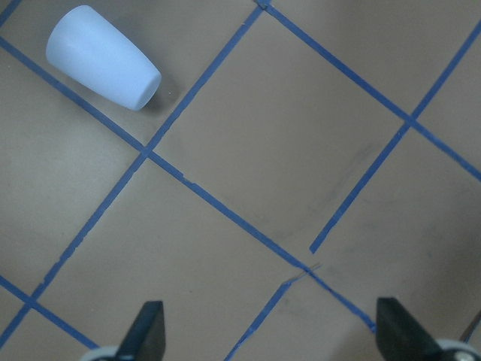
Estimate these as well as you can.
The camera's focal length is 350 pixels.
Up or down, and how much, to bring the fingers in line with the cup at column 87, row 49 in the wrist camera picture? Answer: Up: 0.178 m.
In the approach direction, what's the distance between the fingertips and the cup at column 87, row 49? Answer: 0.227 m.
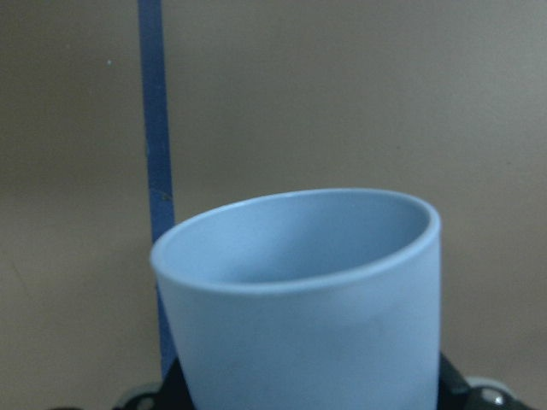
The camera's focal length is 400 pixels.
Up or down, and how much, to bring the fingers in line with the cup at column 301, row 295 in the wrist camera picture? Answer: Up: 0.042 m.
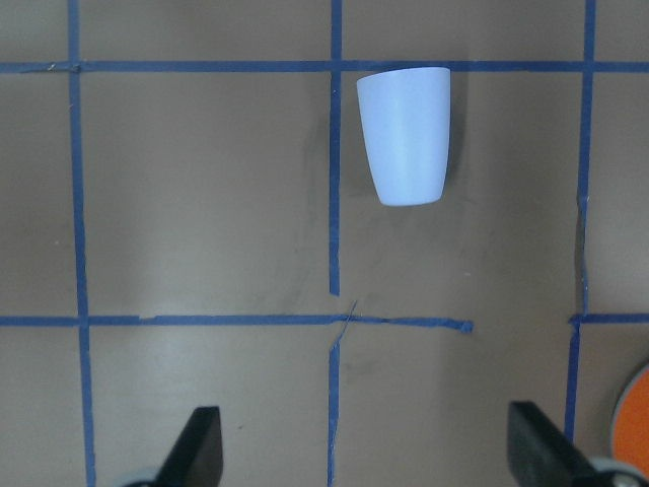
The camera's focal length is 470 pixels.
Up or down, and how much, to bring the fingers in line with the cup at column 404, row 103 in the wrist camera picture? Answer: Up: 0.150 m.
